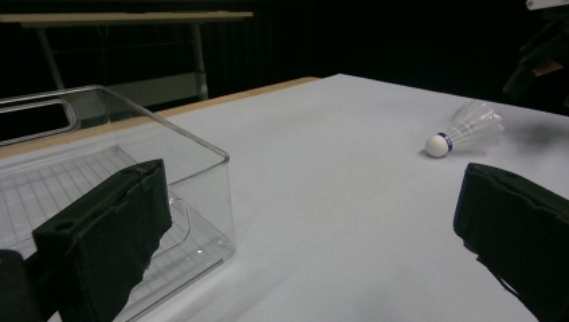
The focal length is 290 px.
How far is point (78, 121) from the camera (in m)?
0.341
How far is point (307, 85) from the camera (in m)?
0.641
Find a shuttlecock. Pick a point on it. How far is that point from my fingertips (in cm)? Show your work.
Where the fingertips would meet: pixel (311, 177), depth ~ 11.2 cm
Shuttlecock: pixel (463, 129), depth ~ 34.7 cm
Ahead = object depth - fingertip depth = 34.7 - 11.2 = 23.5 cm
Right of the fingertips ~ 20.6 cm
Down from the fingertips ~ -4.4 cm
Distance = sqrt(ahead**2 + right**2 + down**2) = sqrt(23.5**2 + 20.6**2 + (-4.4)**2) = 31.6 cm
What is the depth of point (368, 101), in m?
0.548
